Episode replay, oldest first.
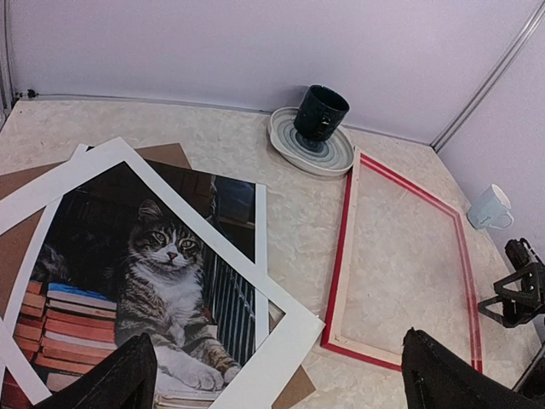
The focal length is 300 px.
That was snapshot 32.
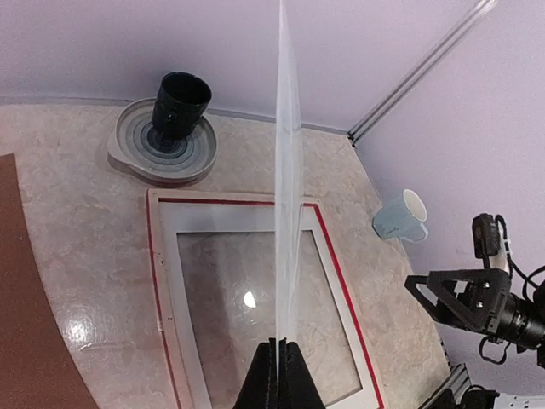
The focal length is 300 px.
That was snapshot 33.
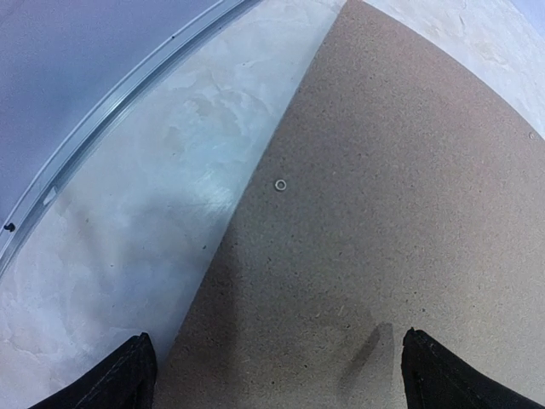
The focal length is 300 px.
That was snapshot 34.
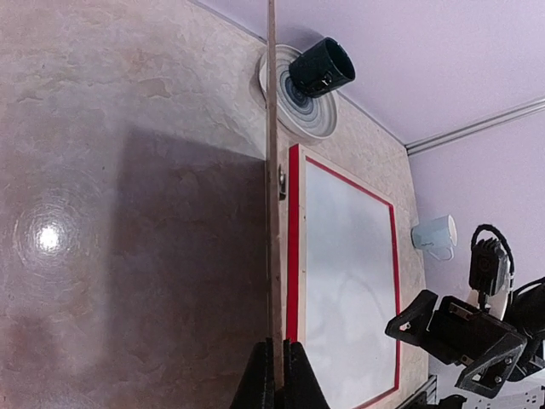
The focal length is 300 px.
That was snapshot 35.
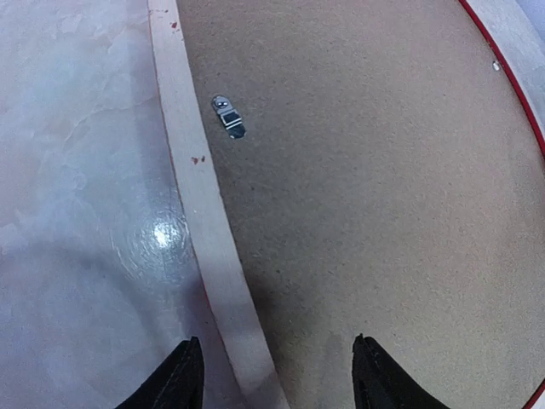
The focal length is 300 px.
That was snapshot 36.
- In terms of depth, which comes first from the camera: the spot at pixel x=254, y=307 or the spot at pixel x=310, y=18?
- That's the spot at pixel x=254, y=307.
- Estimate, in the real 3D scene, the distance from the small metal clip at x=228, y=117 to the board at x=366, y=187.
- 7.5 centimetres or so.
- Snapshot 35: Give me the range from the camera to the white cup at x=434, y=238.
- That's 68.4 centimetres.
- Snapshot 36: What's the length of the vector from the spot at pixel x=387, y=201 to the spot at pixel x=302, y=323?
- Roughly 7.3 centimetres in a straight line.
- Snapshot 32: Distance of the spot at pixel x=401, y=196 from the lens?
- The depth is 61.8 centimetres.
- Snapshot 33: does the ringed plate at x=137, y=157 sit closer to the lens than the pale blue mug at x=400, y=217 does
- yes
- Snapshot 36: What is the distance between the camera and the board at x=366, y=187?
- That's 14.4 centimetres.
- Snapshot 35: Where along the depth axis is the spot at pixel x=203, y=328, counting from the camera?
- The spot at pixel x=203, y=328 sits about 29.3 centimetres away.
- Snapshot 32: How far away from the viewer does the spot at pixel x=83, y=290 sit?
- About 27.2 centimetres from the camera.
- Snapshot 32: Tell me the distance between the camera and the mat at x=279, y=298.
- It's 35.7 centimetres away.
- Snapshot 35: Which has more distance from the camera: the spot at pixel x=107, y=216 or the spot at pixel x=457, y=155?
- I think the spot at pixel x=457, y=155.
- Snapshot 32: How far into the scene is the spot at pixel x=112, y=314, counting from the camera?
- 27.2 centimetres, roughly.
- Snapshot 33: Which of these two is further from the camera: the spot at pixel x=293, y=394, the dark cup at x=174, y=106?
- The dark cup at x=174, y=106.
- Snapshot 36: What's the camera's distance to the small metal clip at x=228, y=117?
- Looks like 13.8 centimetres.
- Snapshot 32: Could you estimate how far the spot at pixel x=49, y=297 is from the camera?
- The camera is 24.9 centimetres from the spot at pixel x=49, y=297.
